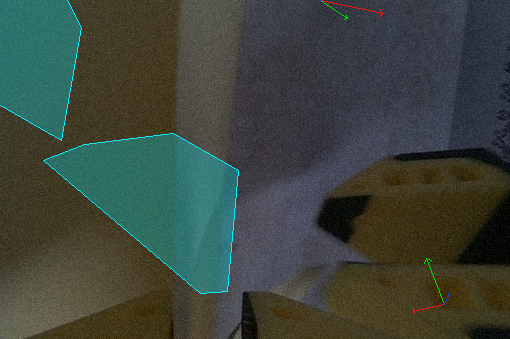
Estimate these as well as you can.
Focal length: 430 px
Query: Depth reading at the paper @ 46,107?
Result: ~4.0 in
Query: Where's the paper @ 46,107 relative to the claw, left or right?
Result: Left
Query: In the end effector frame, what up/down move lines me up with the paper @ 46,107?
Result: Up: 1.5 in
